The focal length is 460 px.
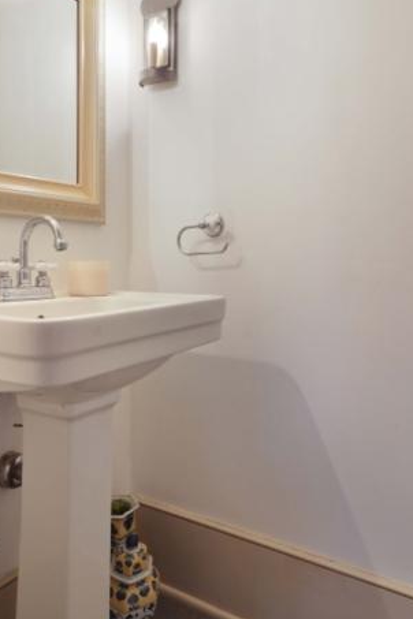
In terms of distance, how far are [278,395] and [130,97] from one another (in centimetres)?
108

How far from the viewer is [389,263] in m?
1.14

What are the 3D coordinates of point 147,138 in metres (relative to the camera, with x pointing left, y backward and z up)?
(0.20, -1.50, 0.57)

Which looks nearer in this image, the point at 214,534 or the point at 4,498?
the point at 4,498

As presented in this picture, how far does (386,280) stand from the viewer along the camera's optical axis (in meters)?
1.15

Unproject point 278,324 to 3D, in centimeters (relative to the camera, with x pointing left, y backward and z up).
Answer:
(-20, -131, -4)

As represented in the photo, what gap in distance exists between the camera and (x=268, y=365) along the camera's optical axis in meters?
1.33

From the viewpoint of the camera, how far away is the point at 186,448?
1.50 meters

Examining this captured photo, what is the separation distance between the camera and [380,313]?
116 centimetres

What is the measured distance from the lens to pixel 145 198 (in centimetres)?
152

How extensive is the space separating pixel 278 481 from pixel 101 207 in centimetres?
97

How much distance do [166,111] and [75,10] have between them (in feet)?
1.26

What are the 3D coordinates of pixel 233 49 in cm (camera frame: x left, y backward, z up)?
(-8, -131, 76)

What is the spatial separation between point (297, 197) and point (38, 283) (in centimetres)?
72

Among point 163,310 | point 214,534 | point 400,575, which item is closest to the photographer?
point 163,310

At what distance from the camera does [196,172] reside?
1.41 meters

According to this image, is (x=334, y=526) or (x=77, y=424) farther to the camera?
(x=334, y=526)

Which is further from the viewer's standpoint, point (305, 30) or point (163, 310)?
point (305, 30)

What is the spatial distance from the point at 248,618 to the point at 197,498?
353mm

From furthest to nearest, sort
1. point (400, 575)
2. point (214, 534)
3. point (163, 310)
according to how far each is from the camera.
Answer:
point (214, 534) → point (400, 575) → point (163, 310)

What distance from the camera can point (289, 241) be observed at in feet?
4.16

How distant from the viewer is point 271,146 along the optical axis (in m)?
1.28

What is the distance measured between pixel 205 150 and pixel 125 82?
16.0 inches
